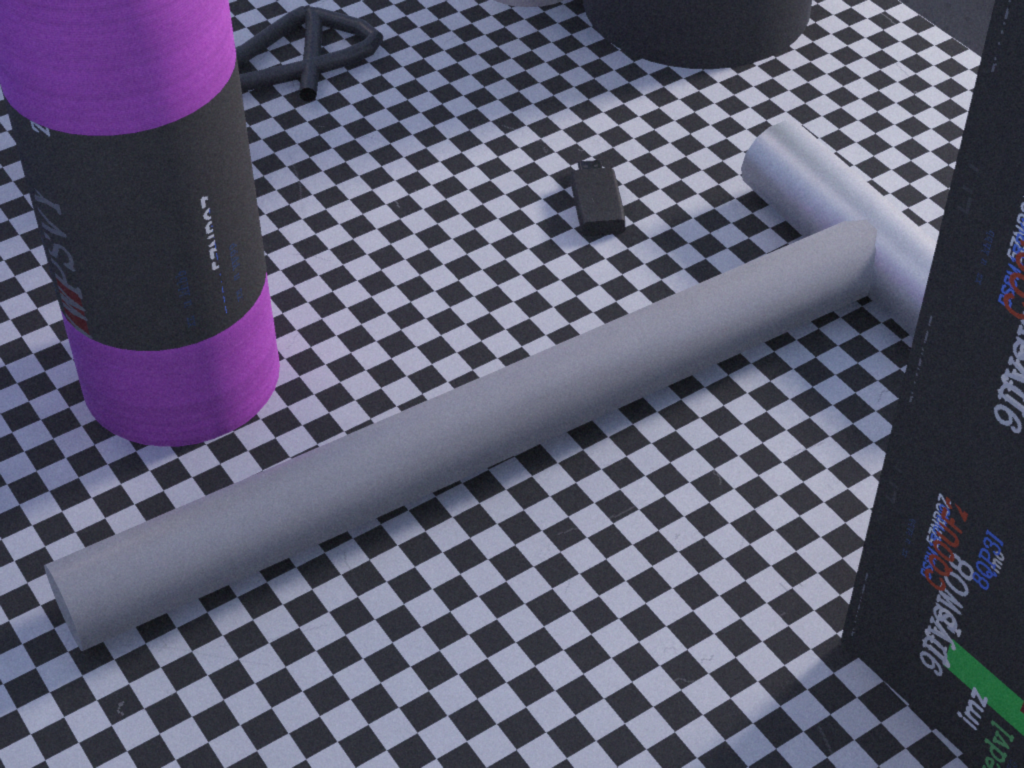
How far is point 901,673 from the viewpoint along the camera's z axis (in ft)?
1.427

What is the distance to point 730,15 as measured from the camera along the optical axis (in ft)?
2.011

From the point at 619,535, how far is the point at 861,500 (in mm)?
71

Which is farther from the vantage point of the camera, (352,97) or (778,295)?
(352,97)

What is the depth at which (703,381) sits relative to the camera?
519 millimetres

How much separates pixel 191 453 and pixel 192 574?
62mm

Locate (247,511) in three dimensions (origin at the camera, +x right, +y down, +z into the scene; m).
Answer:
(-0.070, 0.034, 0.452)

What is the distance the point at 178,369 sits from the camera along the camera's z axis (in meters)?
0.478

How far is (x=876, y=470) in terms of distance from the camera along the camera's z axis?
49.4 centimetres

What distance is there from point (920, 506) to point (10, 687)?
23.6 centimetres

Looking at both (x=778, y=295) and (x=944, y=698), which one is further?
(x=778, y=295)

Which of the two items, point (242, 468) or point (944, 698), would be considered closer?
point (944, 698)

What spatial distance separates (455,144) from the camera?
0.599m

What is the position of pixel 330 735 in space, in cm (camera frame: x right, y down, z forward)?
(-4.6, 8.9, 43.3)

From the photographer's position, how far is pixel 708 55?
62.5 centimetres

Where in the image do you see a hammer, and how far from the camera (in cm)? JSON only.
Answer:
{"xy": [518, 398], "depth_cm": 48.1}

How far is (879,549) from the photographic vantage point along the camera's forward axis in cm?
41.8

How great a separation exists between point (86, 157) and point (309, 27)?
23.0 cm
